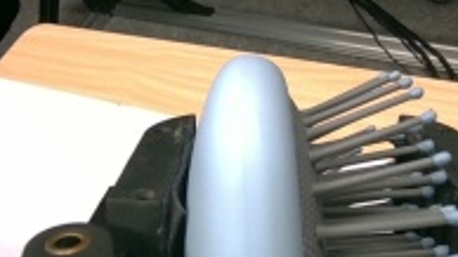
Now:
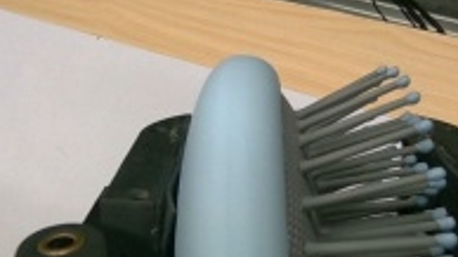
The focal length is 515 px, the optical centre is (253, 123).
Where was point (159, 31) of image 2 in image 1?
[173, 94]
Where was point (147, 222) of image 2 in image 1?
on the gripper
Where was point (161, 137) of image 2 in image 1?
on the gripper
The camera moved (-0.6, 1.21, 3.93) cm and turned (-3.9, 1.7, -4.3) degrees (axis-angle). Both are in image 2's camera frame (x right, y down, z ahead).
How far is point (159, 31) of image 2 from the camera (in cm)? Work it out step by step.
In image 1: (173, 94)
Lens distortion: small
Without the rotation = (173, 94) rotated by (3.9, -1.7, 4.3) degrees = (160, 52)
Parallax in y = 52 - 31 = 21 px
Pixels from centre = 52 - 123 = -71 px
Depth = (focal length * move down - pixels from centre * move ahead) / parallax = (515 * 1.21 - (-71) * 3.93) / 21 = (623.15 - (-279.03)) / 21 = 902.18 / 21 = 43.0 cm
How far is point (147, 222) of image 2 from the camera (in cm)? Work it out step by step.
In image 1: it moves with the camera, so can't triangulate
Estimated depth ~ 7.4 cm
